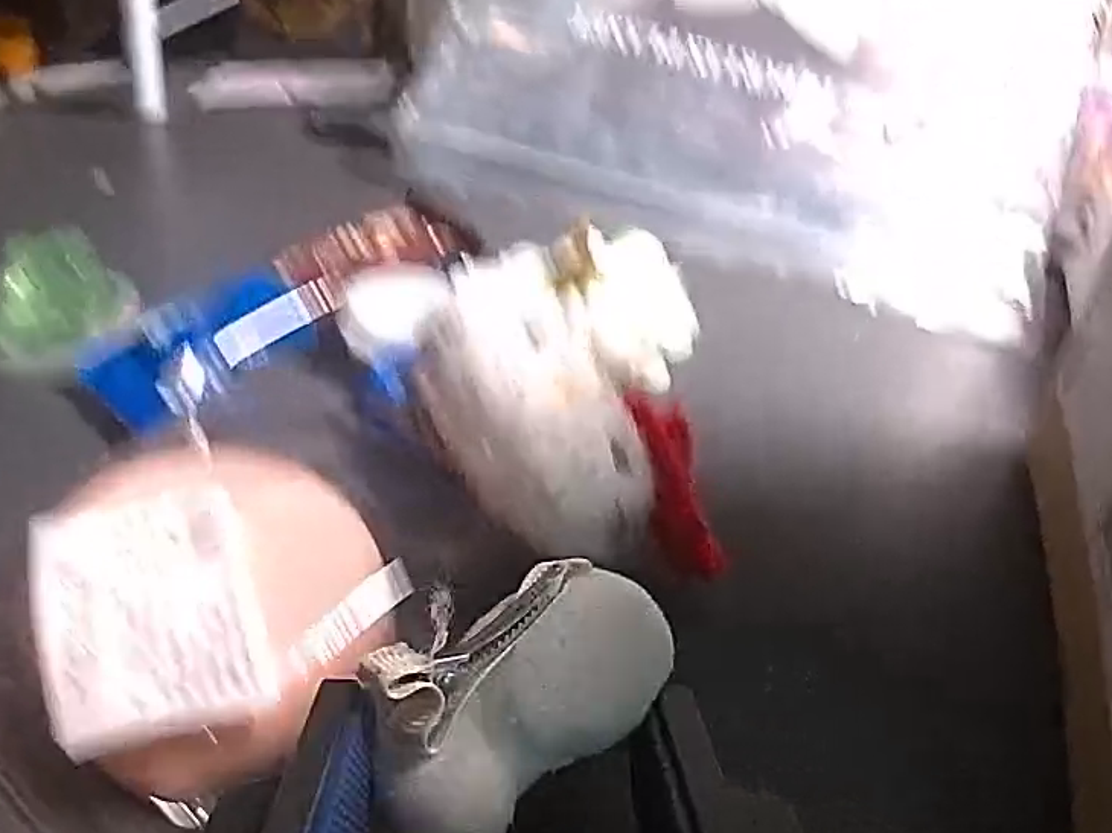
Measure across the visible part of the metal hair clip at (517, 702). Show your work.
Actual span ≈ 4.0 cm
Opposite edges: (378, 780), (666, 620)
Span in pixels = √((666 - 378)² + (780 - 620)²) = 329 px
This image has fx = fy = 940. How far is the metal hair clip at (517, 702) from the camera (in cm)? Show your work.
Depth = focal length · actual span / span in pixels = 940 · 4.0 / 329 = 11.4 cm
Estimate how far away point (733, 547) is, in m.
0.188
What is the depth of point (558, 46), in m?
0.298
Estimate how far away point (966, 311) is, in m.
0.264
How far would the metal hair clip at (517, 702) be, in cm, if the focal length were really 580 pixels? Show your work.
Depth = focal length · actual span / span in pixels = 580 · 4.0 / 329 = 7.1 cm
